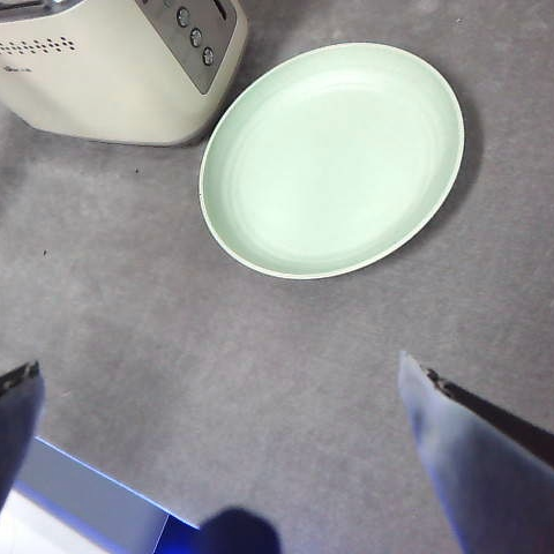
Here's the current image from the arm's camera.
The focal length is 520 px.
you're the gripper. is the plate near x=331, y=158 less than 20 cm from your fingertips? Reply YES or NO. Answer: NO
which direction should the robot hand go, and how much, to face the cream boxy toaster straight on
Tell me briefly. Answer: 6.3 cm left and 7.3 cm up, roughly.
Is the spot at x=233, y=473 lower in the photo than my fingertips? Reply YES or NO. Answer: YES.
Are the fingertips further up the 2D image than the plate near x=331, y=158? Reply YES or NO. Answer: NO.
